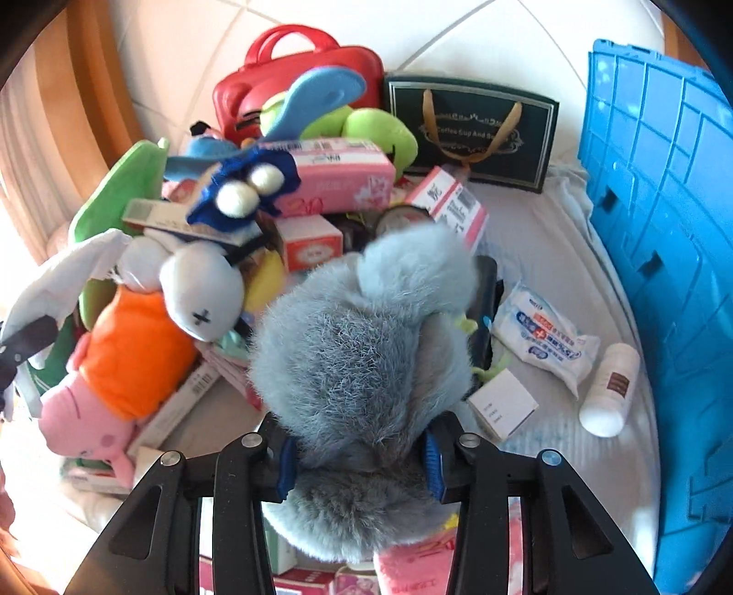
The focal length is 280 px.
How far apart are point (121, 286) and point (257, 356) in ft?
0.559

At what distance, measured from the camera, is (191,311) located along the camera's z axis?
137mm

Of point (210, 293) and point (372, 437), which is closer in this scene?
point (372, 437)

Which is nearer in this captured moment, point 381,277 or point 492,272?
point 381,277

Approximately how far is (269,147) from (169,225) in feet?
0.385

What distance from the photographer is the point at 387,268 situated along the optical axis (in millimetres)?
89

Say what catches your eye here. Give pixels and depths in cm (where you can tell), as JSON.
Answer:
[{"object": "grey furry plush", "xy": [362, 348], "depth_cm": 8.0}, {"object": "blue crate", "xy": [664, 229]}]

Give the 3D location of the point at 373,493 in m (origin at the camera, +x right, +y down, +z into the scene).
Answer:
(0.004, 0.053, 0.071)

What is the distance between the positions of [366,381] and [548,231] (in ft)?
1.224

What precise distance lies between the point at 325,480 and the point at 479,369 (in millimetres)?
150

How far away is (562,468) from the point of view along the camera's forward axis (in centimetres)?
5.5

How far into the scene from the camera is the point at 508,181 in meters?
0.392

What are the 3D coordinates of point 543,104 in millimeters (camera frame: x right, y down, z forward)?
(273, -311, 268)

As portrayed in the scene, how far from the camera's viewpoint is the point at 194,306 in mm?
138

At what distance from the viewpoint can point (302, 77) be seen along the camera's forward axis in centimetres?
14.8

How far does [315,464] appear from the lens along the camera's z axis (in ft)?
0.250

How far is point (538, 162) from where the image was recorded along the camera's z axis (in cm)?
34.8

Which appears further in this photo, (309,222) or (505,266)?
(505,266)
